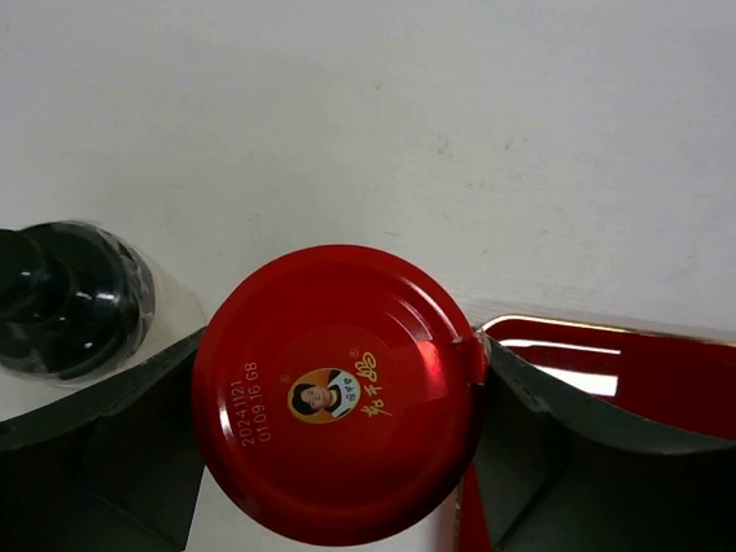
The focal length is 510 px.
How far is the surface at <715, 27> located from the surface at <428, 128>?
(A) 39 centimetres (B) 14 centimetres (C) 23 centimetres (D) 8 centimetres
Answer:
C
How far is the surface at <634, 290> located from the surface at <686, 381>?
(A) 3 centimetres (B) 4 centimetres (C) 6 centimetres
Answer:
C
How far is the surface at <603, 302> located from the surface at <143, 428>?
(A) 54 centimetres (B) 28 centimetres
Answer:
B
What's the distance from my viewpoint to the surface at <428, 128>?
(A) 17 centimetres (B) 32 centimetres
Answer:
B
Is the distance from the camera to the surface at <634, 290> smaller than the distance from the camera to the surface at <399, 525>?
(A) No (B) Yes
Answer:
A
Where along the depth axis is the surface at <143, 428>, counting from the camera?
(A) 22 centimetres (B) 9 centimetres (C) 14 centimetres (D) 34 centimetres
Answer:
B
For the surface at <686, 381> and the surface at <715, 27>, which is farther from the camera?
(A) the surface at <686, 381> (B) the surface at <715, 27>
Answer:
B
